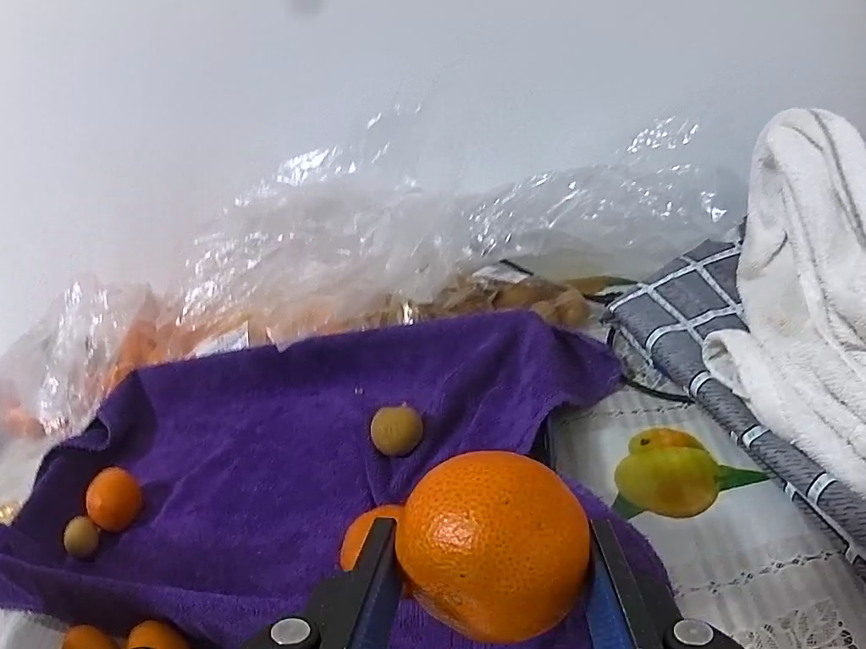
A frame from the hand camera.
[INFO] the bigger mandarin orange at (x=492, y=533) width (real): 3.9 centimeters.
